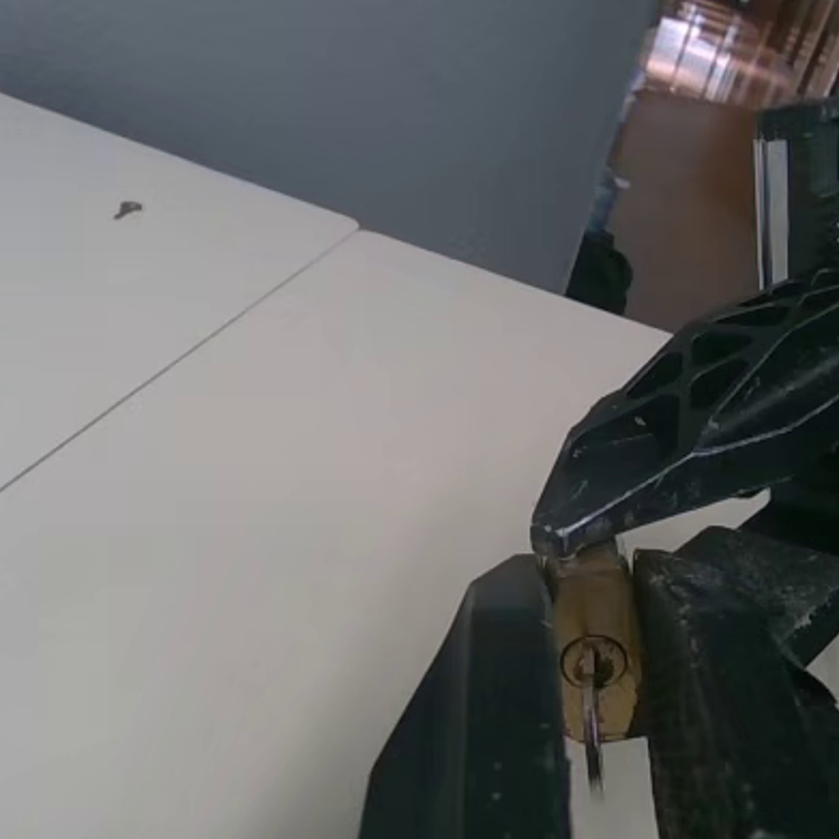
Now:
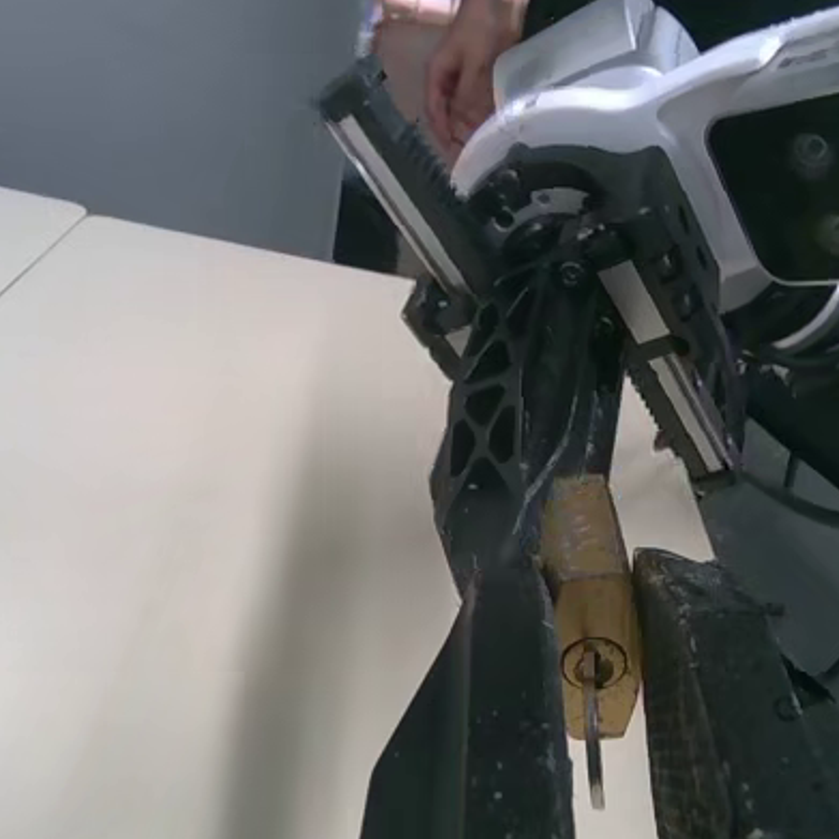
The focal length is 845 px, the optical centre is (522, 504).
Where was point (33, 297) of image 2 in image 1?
[302, 298]
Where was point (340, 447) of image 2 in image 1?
hidden
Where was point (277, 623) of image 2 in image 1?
hidden
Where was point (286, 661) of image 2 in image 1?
hidden
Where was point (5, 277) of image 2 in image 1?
[282, 278]
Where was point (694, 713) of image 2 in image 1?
on the gripper
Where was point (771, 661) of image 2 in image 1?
on the gripper
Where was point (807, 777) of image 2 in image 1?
on the gripper
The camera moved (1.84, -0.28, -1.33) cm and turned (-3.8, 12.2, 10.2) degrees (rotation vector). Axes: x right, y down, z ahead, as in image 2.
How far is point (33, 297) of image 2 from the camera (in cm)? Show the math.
Match in image 1: (302, 298)
Lens distortion: too large to triangulate
Depth by eye ≈ 43.0 cm
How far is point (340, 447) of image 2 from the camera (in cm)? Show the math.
Match in image 1: hidden, so can't triangulate
Depth by eye ≈ 39.0 cm
